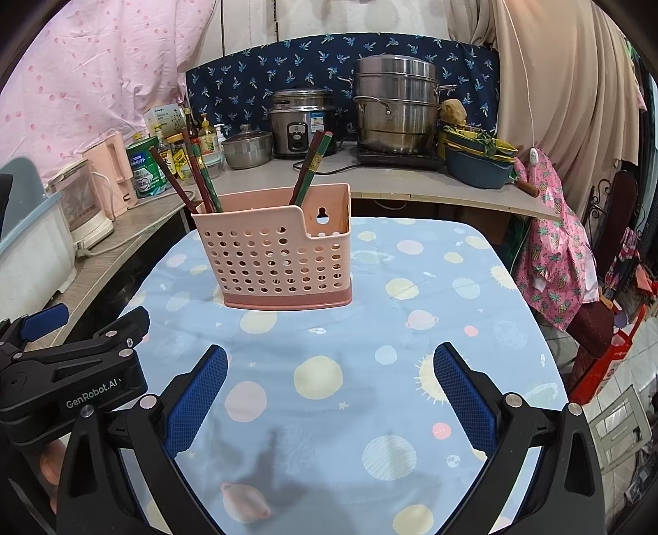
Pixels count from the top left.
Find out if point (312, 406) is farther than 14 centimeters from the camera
yes
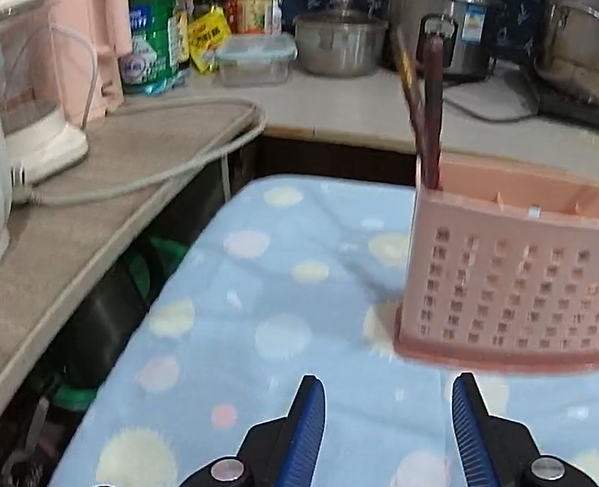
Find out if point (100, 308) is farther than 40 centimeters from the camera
yes
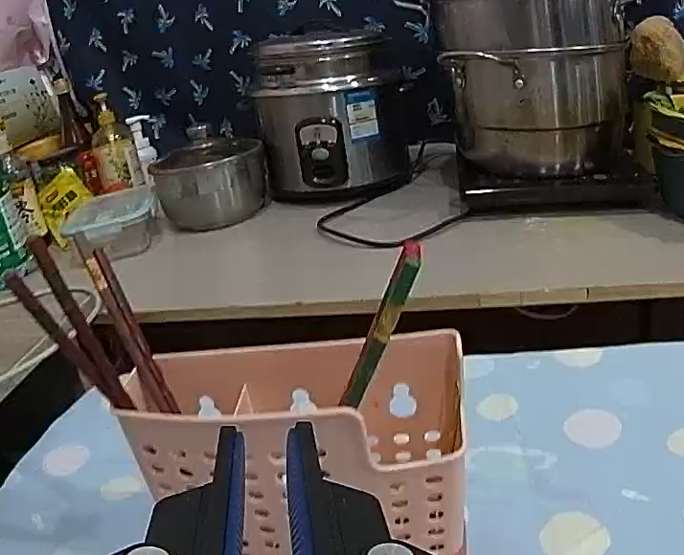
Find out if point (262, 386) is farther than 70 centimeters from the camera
no
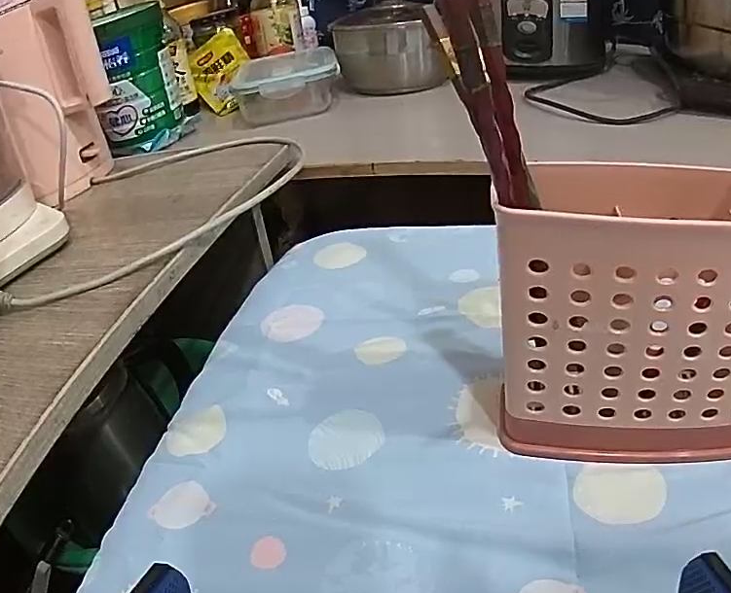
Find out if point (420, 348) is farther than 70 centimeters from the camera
no
